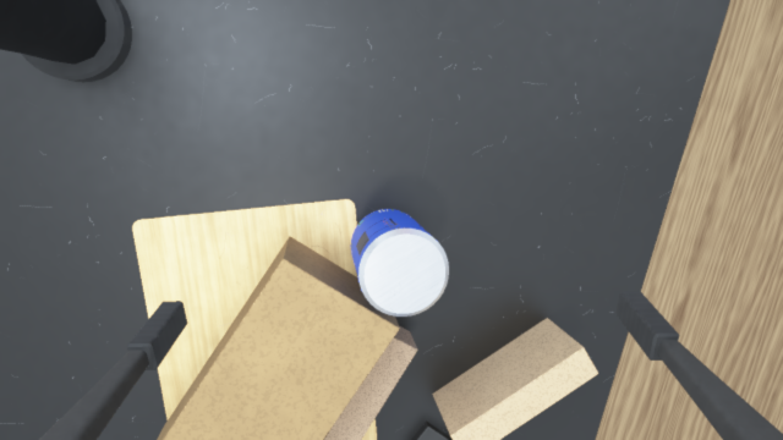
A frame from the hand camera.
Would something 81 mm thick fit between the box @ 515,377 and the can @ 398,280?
Yep
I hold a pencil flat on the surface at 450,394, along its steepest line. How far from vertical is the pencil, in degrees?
0°
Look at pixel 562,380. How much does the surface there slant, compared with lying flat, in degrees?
0°
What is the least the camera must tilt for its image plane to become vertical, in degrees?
77°
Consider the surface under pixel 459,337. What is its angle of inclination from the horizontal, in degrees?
0°
